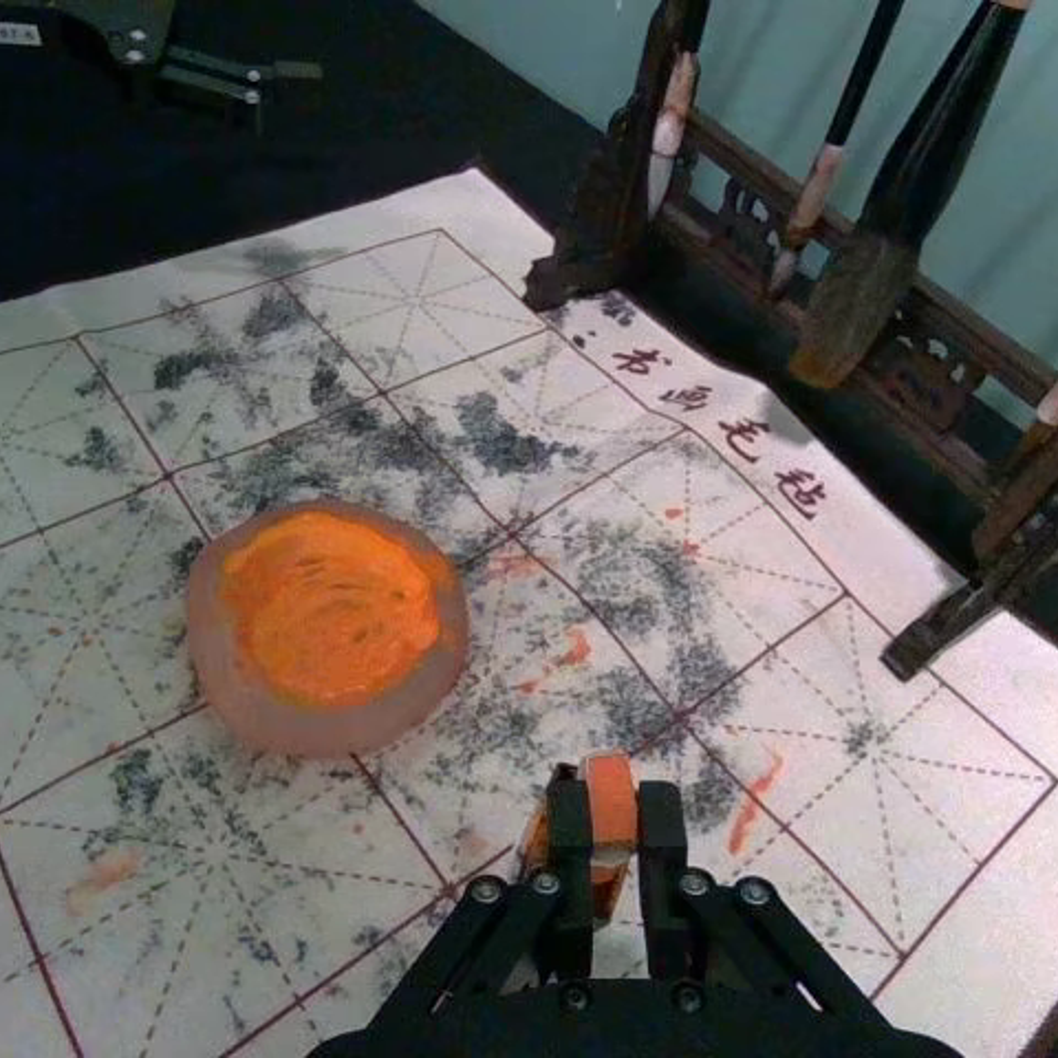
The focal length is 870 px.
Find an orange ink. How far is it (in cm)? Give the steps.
Location: (329, 596)
Endpoints: (260, 671), (393, 539)
Size in pixels = sqrt((393 - 260)**2 + (671 - 539)**2) = 187 px
Real size ~ 6.6 cm
Distance = focal length * real size / size in pixels = 870 * 6.6 / 187 = 30.7 cm
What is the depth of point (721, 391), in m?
0.412
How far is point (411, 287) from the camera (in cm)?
44.3
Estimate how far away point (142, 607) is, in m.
0.308
